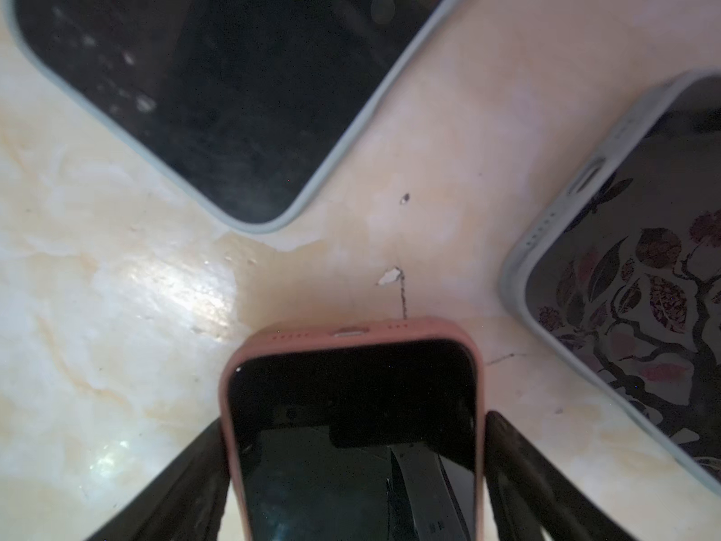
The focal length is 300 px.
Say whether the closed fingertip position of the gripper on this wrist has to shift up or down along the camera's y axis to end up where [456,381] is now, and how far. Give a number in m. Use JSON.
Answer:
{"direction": "up", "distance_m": 0.018}

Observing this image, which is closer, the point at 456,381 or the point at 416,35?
the point at 416,35

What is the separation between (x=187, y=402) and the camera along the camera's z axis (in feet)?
0.309

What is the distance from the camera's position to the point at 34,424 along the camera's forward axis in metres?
0.093

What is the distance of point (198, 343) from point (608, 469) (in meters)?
0.143

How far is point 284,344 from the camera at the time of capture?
3.20 inches

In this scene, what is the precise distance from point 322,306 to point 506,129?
0.068 meters

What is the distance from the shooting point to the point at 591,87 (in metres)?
0.078

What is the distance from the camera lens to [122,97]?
64 millimetres

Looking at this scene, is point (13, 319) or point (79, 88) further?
point (13, 319)

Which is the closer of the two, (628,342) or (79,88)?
(79,88)

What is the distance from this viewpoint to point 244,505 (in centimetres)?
8.9

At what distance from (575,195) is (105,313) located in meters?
0.133

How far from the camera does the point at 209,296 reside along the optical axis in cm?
8.6

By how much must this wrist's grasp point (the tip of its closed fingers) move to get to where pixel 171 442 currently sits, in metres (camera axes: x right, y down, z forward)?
(-0.057, 0.005, 0.001)

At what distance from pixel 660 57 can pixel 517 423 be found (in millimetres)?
105

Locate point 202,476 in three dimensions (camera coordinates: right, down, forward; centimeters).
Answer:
(-4.0, 4.8, 7.7)

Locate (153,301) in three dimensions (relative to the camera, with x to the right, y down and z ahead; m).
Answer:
(-0.059, 0.008, 0.086)

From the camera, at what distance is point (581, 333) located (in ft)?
0.287

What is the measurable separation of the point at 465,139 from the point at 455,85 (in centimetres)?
1.3

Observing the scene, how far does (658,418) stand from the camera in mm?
96

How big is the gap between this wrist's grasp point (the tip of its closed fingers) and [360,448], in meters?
0.010

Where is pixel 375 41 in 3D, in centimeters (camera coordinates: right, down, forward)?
(0.3, -4.6, 6.4)

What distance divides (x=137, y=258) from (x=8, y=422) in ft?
0.218

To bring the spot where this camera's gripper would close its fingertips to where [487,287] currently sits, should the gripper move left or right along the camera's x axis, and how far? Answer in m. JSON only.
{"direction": "right", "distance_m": 0.040}
